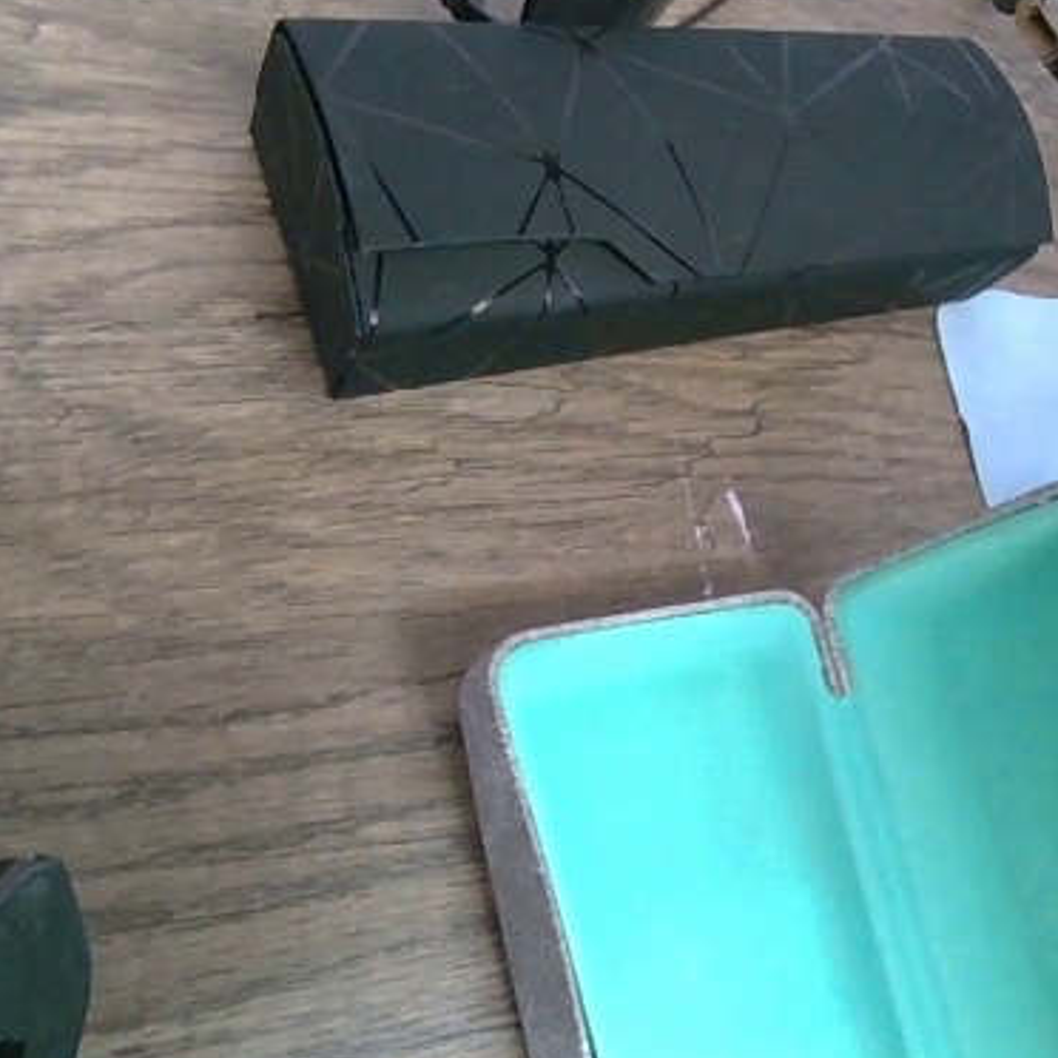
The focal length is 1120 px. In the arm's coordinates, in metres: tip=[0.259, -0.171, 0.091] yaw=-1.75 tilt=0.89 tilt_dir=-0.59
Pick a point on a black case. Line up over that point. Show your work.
Black case: pixel (507, 197)
Spot straight below the gripper: (338, 927)
Error right in the picture ≈ 0.010 m
Error up in the picture ≈ 0.107 m
Picture right, in the arm's axes = (cos(yaw), sin(yaw)) = (cos(-1.75), sin(-1.75)) = (-0.178, -0.984)
Picture up, in the arm's axes = (-sin(yaw), cos(yaw)) = (0.984, -0.178)
Move = error right × picture right + error up × picture up = 0.010 × (-0.178, -0.984) + 0.107 × (0.984, -0.178) = (0.104, -0.029) m
Goal = tip + move = (0.259, -0.171) + (0.104, -0.029) = (0.363, -0.200) m
Distance to move = √(0.104² + (-0.029)²) = 0.108 m
Lined up to begin with (within 0.02 m)? 0.108 ≥ 0.02, so no
